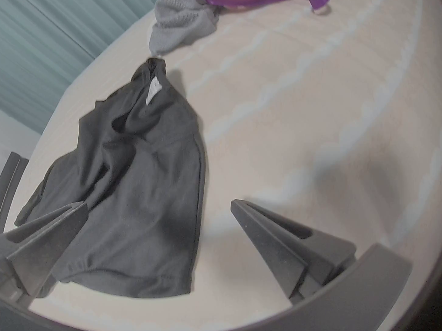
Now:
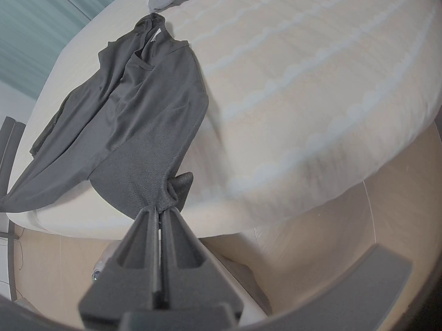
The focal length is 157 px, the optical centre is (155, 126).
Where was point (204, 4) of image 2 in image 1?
[230, 43]
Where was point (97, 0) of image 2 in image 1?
[100, 38]
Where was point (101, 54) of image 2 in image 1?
[82, 123]
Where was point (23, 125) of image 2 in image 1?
[26, 162]
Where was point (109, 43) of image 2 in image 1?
[97, 103]
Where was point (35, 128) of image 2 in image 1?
[27, 184]
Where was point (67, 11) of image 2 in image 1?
[71, 49]
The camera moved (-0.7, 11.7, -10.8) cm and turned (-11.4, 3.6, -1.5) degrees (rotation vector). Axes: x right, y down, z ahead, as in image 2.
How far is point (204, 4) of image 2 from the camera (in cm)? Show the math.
In image 1: (230, 43)
Lens distortion: too large to triangulate
Depth ≈ 28.8 cm
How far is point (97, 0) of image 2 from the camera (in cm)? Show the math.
In image 1: (100, 38)
Lens distortion: too large to triangulate
Depth ≈ 122.8 cm
